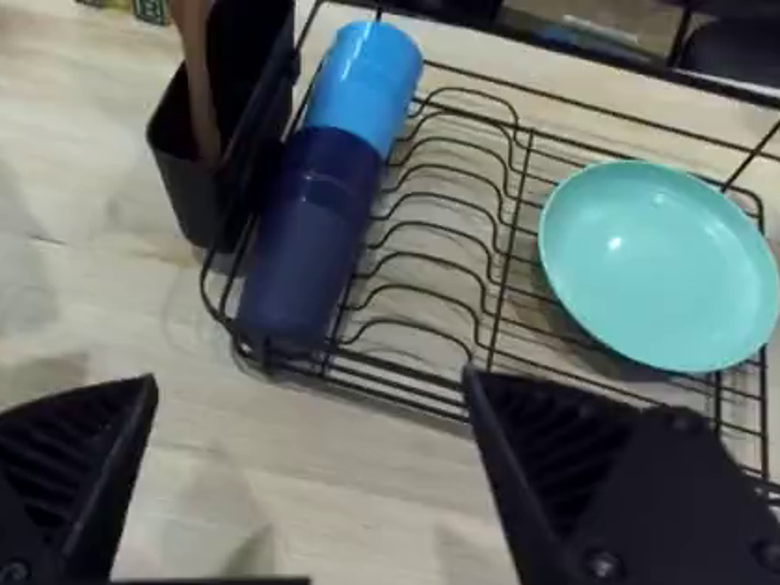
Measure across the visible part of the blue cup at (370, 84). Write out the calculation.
Real size ≈ 6.9 cm
Edge pixels: (323, 65), (411, 101)
Size in the image = sqrt((411 - 323)^2 + (101 - 65)^2) = 95 px
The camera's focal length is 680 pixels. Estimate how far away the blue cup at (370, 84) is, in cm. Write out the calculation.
Depth = focal length * real size / size in the image = 680 * 6.9 / 95 = 49.4 cm
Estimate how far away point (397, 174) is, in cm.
55.5
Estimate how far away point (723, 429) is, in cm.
47.2
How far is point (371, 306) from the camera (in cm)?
49.9
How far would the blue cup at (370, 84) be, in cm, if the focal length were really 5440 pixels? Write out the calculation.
Depth = focal length * real size / size in the image = 5440 * 6.9 / 95 = 395.1 cm
